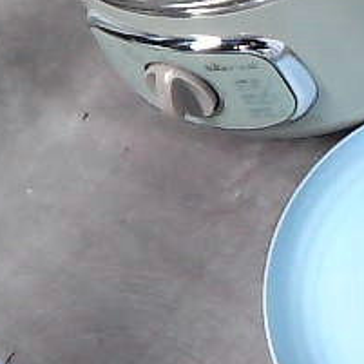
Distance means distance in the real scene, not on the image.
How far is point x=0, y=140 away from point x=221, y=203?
176 mm
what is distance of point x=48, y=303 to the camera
490 mm
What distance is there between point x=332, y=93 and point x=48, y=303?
213 mm
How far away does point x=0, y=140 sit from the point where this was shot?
562 mm
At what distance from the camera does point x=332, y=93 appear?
397 mm
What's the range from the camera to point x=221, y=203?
469 mm
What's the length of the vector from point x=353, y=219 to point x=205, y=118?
94 mm
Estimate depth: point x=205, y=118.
424 mm
